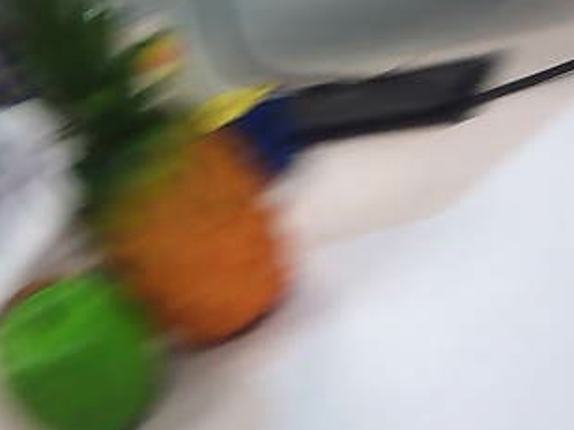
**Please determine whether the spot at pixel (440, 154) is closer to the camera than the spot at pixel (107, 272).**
No.

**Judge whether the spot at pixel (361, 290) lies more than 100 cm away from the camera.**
No.

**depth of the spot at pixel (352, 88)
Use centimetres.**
69.7

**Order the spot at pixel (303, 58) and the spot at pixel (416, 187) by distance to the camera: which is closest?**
spot at pixel (416, 187)

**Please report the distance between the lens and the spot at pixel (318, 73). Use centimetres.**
79.3

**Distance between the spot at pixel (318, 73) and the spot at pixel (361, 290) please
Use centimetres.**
38.1

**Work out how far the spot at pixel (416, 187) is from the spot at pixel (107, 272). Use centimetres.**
19.6

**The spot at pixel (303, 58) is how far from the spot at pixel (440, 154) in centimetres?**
27.7

